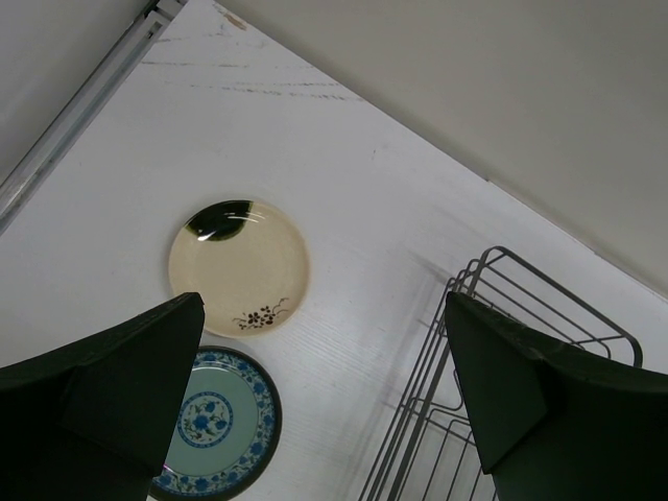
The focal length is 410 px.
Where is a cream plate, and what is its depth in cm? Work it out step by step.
Pixel: (240, 253)
Edges: (195, 216), (286, 319)
Apparent span = sqrt((286 - 195)^2 + (319 - 216)^2) = 137 px
True span: about 14.9 cm
Distance = focal length * true span / apparent span = 410 * 14.9 / 137 = 44.6 cm
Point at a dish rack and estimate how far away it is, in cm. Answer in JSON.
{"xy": [430, 428], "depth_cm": 49.3}
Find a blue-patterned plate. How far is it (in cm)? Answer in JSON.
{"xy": [228, 423], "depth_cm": 41.4}
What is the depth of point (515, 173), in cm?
58.3
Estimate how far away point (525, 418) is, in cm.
8.4
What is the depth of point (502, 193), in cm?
60.9
